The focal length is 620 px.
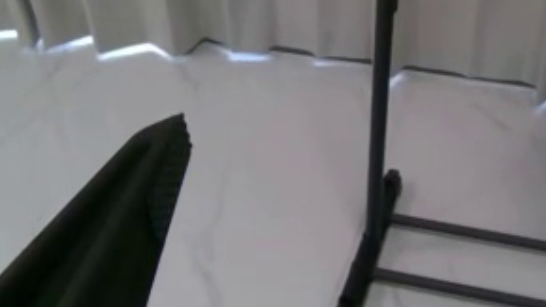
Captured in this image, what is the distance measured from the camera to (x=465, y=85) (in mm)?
1500

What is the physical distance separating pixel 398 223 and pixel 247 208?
0.286 metres

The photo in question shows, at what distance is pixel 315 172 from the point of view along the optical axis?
1.265 metres

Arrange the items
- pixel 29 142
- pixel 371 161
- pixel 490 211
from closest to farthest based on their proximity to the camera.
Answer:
pixel 371 161 < pixel 490 211 < pixel 29 142

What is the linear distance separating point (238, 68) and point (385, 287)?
791 mm

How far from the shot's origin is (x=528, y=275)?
100.2 centimetres

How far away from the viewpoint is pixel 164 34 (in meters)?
1.672

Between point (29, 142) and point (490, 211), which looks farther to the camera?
point (29, 142)

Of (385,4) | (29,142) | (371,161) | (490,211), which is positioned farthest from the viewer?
(29,142)

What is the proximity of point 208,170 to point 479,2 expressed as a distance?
2.456 ft

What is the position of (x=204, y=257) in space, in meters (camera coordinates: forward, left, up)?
(1.092, 0.113, -0.180)

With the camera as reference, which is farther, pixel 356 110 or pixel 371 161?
pixel 356 110

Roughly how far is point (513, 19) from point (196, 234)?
2.939ft

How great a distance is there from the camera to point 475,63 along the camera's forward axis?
151.2 centimetres

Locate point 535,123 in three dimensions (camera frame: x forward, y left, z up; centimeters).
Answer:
(136.2, -61.8, 7.0)

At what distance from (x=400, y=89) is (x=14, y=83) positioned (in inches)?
36.87

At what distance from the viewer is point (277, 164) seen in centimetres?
128.7

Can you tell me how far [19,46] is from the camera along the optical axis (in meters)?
1.736

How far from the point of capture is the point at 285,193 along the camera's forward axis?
1214 mm

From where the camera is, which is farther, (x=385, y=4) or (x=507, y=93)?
(x=507, y=93)

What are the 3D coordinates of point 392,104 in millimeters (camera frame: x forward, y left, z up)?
(1455, -292, 118)

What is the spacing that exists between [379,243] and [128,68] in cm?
87.0

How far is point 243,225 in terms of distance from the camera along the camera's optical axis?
114.7 cm
